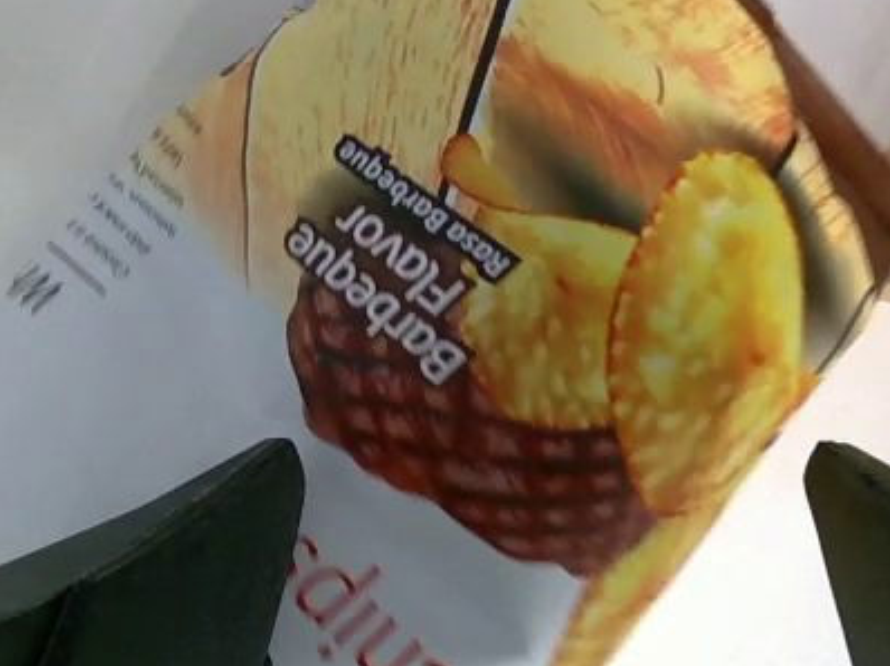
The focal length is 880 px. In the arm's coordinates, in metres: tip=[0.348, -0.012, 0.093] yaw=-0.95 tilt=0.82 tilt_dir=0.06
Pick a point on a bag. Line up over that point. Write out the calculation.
Bag: pixel (526, 231)
Where the gripper would land: (549, 463)
Gap right in the picture ≈ -0.002 m
Gap up in the picture ≈ 0.041 m
Picture right, in the arm's axes = (cos(yaw), sin(yaw)) = (cos(-0.95), sin(-0.95)) = (0.582, -0.813)
Picture up, in the arm's axes = (-sin(yaw), cos(yaw)) = (0.813, 0.582)
Move = gap right × picture right + gap up × picture up = -0.002 × (0.582, -0.813) + 0.041 × (0.813, 0.582) = (0.032, 0.025) m
Target = tip + move = (0.348, -0.012) + (0.032, 0.025) = (0.380, 0.013) m
Length of the move = √(0.032² + 0.025²) = 0.041 m
Lined up already (within 0.02 m)? 0.041 ≥ 0.02, so no
